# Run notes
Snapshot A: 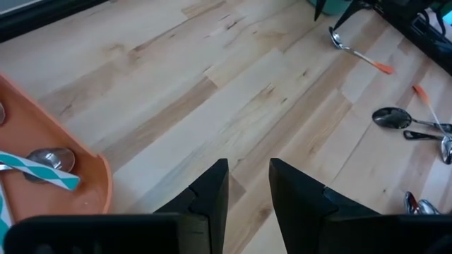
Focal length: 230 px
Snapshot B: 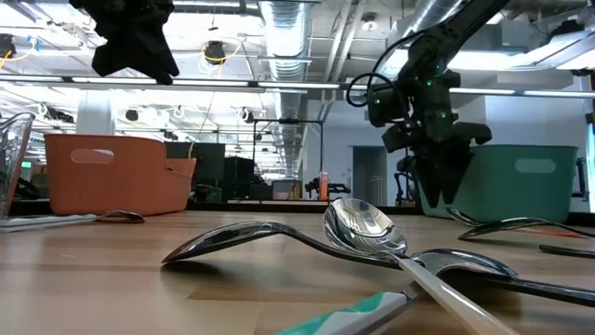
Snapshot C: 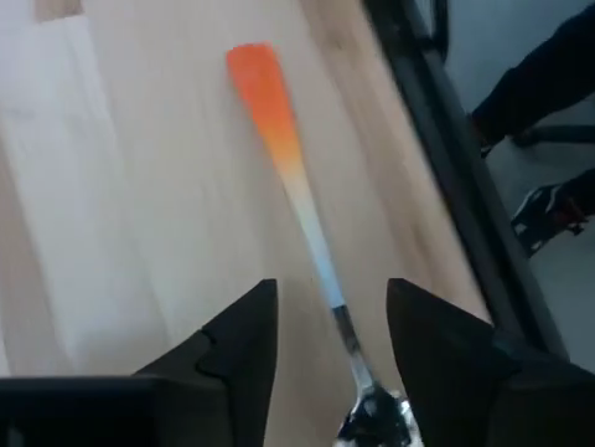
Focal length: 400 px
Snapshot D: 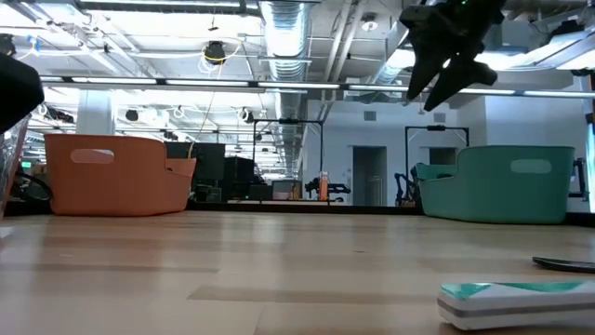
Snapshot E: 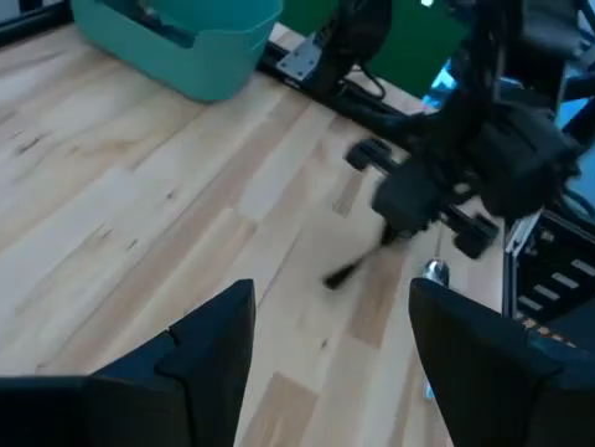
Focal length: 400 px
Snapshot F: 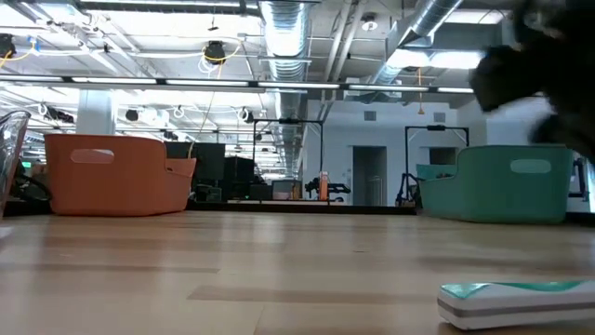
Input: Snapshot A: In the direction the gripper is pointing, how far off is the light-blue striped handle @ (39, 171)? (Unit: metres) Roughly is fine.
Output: 0.11
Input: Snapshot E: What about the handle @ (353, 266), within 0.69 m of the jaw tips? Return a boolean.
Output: True
